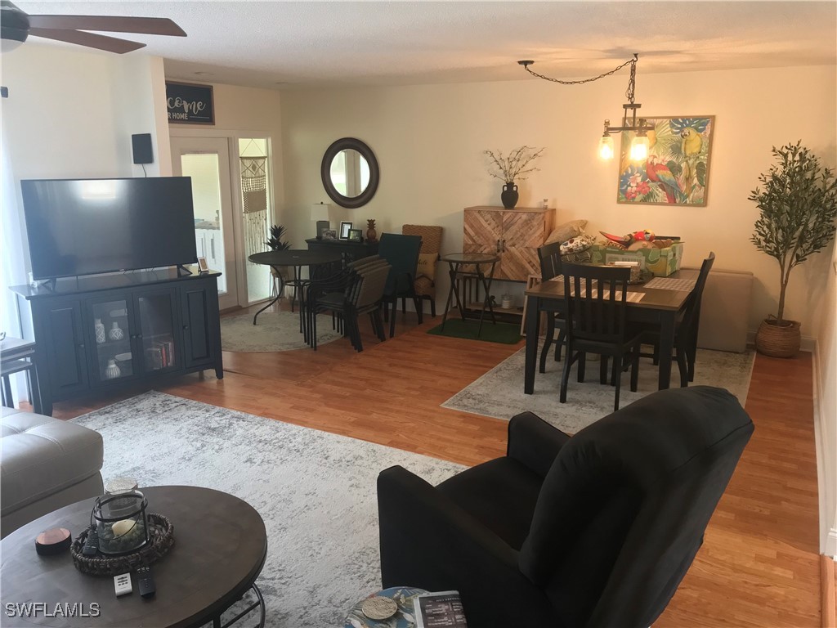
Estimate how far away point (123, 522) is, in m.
2.200
